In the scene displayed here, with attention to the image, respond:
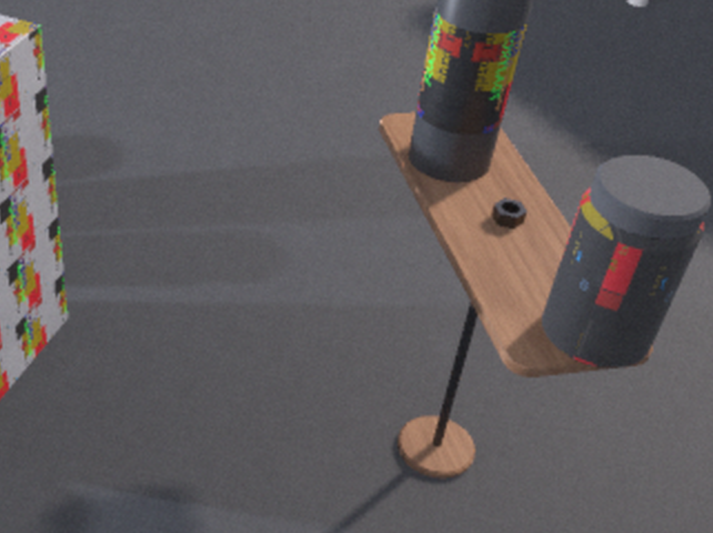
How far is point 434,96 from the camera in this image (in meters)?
0.704

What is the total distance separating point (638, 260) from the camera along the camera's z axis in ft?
1.801

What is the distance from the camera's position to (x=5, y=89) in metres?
0.715

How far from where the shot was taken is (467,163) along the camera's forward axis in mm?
727

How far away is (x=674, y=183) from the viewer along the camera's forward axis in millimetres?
559

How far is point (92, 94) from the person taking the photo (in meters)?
1.237

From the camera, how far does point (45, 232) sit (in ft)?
2.741

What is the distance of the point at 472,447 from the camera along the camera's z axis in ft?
2.824

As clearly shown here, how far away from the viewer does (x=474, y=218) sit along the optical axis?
706 mm
